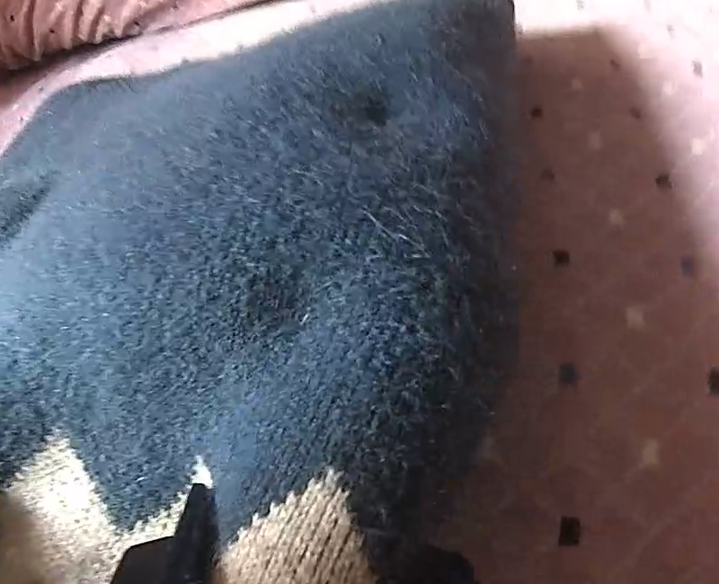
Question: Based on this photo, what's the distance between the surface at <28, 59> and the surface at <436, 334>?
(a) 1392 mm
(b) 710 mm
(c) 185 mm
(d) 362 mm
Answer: b

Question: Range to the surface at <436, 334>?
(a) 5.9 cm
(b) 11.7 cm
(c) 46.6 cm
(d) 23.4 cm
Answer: b

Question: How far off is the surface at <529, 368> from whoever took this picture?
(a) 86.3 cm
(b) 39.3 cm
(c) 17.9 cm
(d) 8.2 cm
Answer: c

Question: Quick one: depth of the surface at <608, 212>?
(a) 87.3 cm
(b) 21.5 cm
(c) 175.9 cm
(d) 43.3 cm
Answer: b

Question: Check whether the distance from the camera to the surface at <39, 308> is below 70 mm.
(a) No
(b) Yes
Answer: a

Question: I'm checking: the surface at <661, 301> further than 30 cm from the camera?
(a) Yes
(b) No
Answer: b

